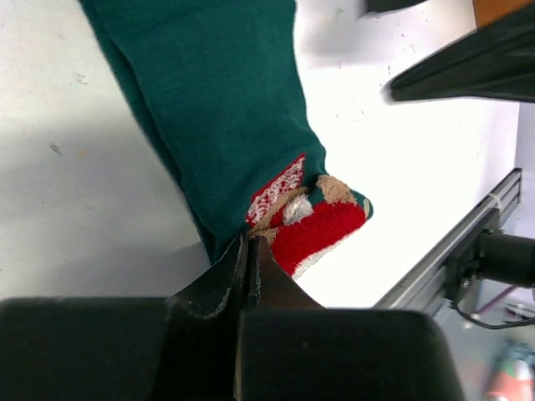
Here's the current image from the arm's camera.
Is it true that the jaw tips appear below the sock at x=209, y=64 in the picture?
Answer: yes
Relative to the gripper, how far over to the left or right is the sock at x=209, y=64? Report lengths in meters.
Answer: 0.018 m left
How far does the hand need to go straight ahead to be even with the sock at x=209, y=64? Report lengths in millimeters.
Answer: 48 mm
